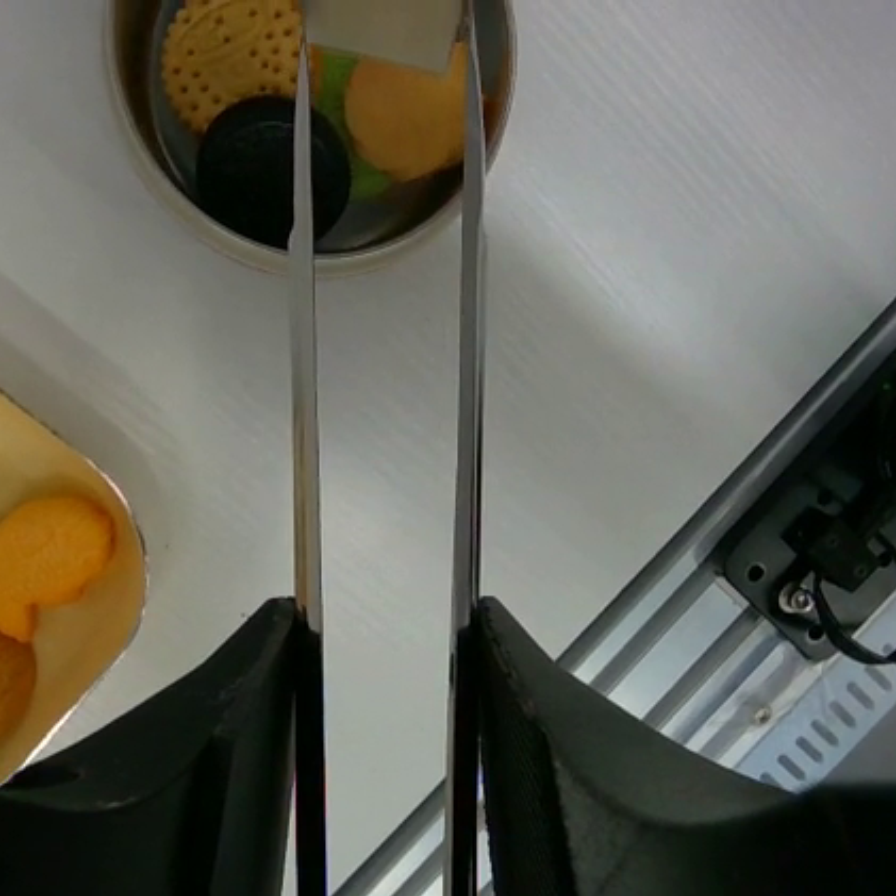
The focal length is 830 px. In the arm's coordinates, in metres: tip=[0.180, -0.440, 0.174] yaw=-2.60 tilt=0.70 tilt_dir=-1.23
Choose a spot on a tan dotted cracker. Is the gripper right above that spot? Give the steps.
Tan dotted cracker: pixel (230, 52)
Spot straight below the gripper: (314, 486)
Error right in the image ≈ -0.024 m
Error up in the image ≈ 0.136 m
Image right, in the arm's axes = (cos(yaw), sin(yaw)) = (cos(-2.60), sin(-2.60)) = (-0.857, -0.516)
Image up, in the arm's axes = (-sin(yaw), cos(yaw)) = (0.516, -0.857)
Move = error right × image right + error up × image up = -0.024 × (-0.857, -0.516) + 0.136 × (0.516, -0.857) = (0.091, -0.104) m
Target = tip + move = (0.180, -0.440) + (0.091, -0.104) = (0.271, -0.544) m
Length of the move = √(0.091² + (-0.104)²) = 0.138 m
Lined up (within 0.02 m)? 0.138 ≥ 0.02, so no
